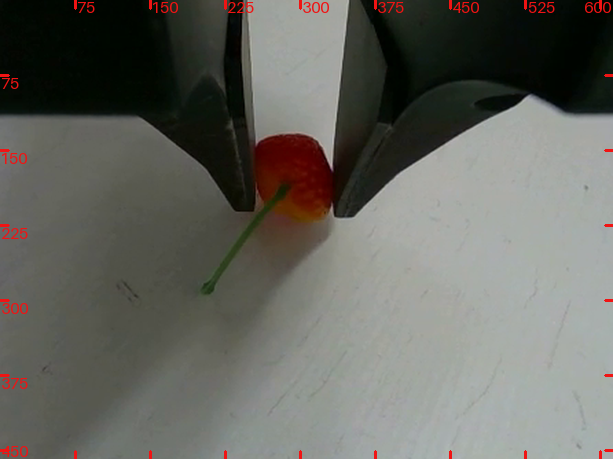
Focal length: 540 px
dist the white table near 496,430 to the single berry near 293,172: 79 mm
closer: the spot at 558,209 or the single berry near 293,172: the single berry near 293,172
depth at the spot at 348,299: 139 mm
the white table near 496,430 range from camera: 125 mm
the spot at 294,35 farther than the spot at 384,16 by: 140 mm
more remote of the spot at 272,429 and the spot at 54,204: the spot at 54,204
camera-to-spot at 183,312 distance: 123 mm
